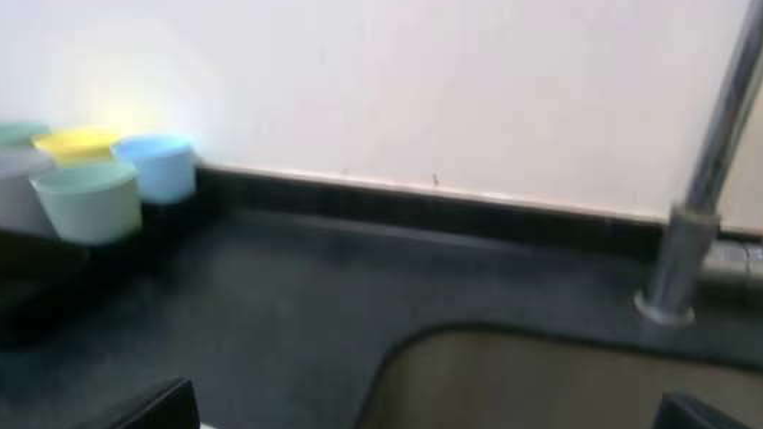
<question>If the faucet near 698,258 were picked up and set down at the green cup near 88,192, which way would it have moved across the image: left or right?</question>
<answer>Left.</answer>
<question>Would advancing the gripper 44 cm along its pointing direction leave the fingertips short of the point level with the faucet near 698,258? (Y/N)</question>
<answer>N.</answer>
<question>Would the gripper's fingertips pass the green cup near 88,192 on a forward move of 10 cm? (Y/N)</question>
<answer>N.</answer>
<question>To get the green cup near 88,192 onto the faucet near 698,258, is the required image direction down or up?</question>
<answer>Down.</answer>
